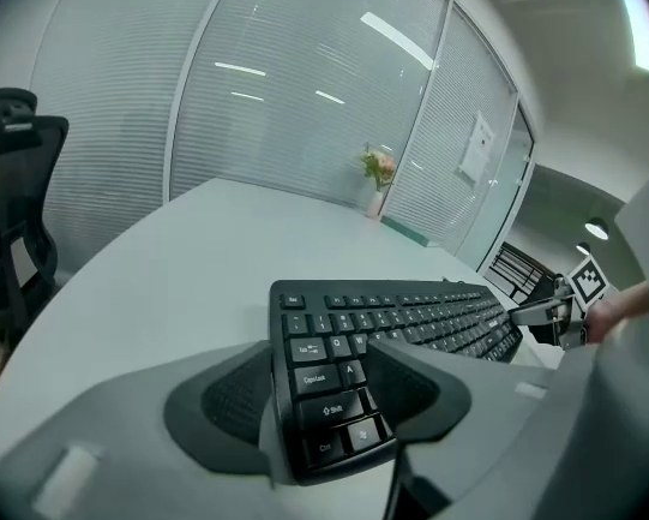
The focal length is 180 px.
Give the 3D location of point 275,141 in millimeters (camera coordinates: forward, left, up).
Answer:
(659, 205, 496)

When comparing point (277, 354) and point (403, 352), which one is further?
point (277, 354)

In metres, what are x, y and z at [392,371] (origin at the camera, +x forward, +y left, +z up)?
(0.069, -0.030, -0.049)

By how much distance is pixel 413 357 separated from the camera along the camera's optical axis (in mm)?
64

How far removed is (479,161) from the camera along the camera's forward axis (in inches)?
38.89

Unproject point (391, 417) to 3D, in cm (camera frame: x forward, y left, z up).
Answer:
(6.9, -3.2, -7.6)

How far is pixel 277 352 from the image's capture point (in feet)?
0.338

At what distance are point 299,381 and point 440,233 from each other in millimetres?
1470

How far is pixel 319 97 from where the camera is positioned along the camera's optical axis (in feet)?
1.999

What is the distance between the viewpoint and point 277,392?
0.087 metres

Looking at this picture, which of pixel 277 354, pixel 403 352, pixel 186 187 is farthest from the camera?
pixel 186 187

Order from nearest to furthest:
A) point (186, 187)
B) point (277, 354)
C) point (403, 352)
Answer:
point (403, 352)
point (277, 354)
point (186, 187)

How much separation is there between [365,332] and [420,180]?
1.112 m

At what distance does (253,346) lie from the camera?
0.081 meters

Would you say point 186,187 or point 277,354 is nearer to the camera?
point 277,354

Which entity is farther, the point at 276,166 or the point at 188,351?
the point at 276,166

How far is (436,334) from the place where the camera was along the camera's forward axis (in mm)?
133

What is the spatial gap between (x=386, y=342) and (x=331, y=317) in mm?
49

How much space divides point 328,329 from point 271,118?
2.696 ft

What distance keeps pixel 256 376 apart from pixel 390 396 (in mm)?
64

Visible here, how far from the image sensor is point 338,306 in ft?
0.421

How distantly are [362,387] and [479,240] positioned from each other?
81.32 inches

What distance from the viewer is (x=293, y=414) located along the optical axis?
81 millimetres
